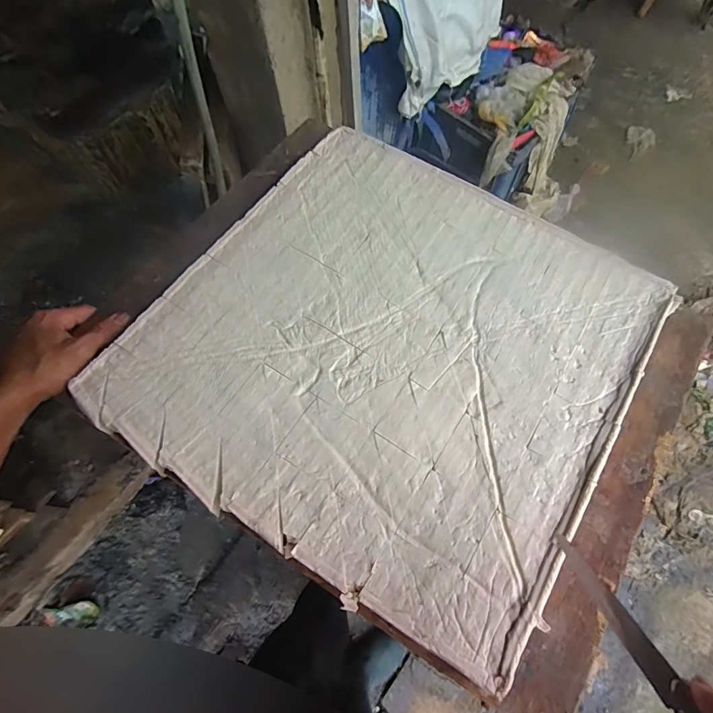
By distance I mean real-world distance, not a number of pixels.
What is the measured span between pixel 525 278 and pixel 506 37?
5.852 feet

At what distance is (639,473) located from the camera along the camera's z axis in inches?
15.46

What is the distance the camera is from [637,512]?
37.4 centimetres

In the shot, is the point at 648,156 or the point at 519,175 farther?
the point at 648,156

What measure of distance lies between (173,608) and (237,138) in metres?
1.368

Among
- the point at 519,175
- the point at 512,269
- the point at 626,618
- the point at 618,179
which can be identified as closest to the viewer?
the point at 626,618

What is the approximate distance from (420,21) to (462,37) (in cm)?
30.0

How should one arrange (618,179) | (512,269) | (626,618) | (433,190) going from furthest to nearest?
(618,179)
(433,190)
(512,269)
(626,618)

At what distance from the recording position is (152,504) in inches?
54.73

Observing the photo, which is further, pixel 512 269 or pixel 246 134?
pixel 246 134

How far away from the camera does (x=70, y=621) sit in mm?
1245

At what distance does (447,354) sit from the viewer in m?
0.439

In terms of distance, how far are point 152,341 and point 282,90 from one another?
78.6cm

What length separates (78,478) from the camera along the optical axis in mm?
1395

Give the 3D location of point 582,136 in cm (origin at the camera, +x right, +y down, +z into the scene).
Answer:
(109.0, -103.8, 201.3)

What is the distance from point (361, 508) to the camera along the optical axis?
1.202 feet

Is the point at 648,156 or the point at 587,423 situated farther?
the point at 648,156

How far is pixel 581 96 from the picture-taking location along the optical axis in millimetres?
2126

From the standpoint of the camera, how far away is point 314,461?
389 millimetres

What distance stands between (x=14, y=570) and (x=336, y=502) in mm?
1500

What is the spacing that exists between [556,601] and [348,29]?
1.268 meters

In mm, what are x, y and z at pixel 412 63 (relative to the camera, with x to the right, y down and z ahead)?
(173, -849, 1297)

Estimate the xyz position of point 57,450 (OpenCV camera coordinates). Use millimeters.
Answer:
(-990, 327, 1439)
